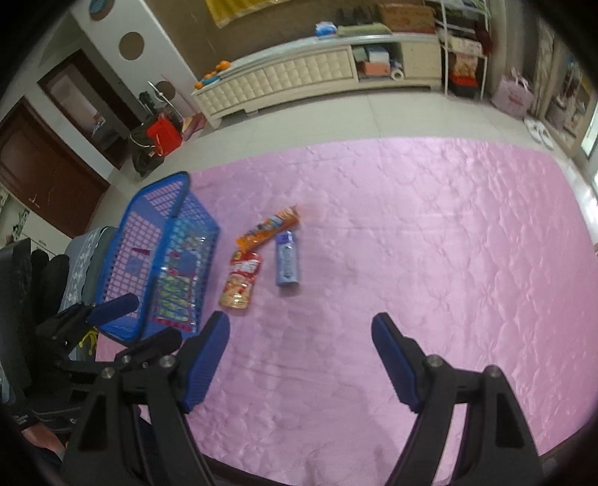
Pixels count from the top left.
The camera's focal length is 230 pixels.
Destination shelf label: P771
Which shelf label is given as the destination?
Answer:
The destination shelf label is P771.
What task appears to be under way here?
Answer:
It looks like packaged items are being moved into or out of a blue basket.
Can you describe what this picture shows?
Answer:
A gripper's dark jaws reach over a pink quilted surface holding a blue basket and a few colorful packages, with a long cream cabinet along the wall behind.
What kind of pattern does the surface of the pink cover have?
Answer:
A quilted, stitched pattern
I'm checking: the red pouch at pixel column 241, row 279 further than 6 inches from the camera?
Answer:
yep
